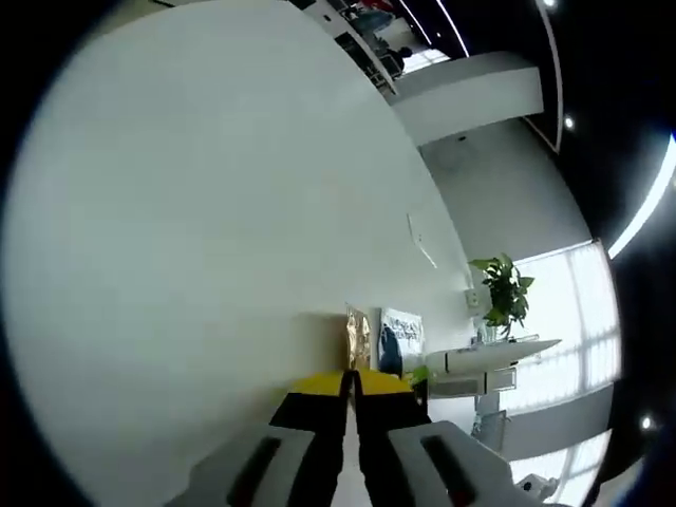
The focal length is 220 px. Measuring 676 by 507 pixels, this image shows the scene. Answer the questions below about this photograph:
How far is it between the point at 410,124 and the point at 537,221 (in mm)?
1874

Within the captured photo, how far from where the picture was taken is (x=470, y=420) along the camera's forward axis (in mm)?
670

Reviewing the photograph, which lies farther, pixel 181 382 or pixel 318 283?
pixel 318 283

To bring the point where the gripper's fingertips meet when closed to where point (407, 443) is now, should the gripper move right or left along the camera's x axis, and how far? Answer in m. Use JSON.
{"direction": "right", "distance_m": 0.020}

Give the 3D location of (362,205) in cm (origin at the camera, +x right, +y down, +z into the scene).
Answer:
(1.6, -6.6, 23.1)

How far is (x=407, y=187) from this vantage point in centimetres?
42.6

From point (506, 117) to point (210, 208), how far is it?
10.118ft

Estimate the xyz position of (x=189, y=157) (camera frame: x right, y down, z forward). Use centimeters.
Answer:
(-8.1, -5.6, 8.2)

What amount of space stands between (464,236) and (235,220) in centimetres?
273.3

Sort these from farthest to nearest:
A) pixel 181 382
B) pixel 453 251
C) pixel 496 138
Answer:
pixel 496 138, pixel 453 251, pixel 181 382

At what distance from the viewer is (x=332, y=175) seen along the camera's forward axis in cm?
19.3

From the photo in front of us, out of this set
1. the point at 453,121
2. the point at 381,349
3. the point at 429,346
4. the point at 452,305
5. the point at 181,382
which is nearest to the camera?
the point at 181,382

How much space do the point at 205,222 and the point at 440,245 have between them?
24.49 inches

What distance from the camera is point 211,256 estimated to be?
3.48 inches

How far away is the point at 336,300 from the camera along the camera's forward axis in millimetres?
156

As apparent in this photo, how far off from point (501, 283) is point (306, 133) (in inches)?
42.38

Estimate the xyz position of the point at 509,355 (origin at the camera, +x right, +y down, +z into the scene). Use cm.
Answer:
(18.0, 9.8, 18.6)

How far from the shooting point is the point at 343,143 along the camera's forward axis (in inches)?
9.21

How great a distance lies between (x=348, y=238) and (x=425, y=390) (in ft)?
0.655

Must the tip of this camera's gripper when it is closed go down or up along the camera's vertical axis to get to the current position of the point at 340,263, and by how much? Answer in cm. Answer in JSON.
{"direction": "up", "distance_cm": 5.3}

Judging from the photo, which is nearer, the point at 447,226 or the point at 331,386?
the point at 331,386

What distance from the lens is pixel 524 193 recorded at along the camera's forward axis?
6.616ft

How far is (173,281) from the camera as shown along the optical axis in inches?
2.78

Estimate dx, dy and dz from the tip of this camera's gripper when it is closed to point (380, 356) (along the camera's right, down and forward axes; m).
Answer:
(0.031, 0.025, 0.054)

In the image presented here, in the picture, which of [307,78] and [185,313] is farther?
[307,78]

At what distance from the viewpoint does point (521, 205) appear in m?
2.028

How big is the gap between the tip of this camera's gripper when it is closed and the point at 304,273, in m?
0.055
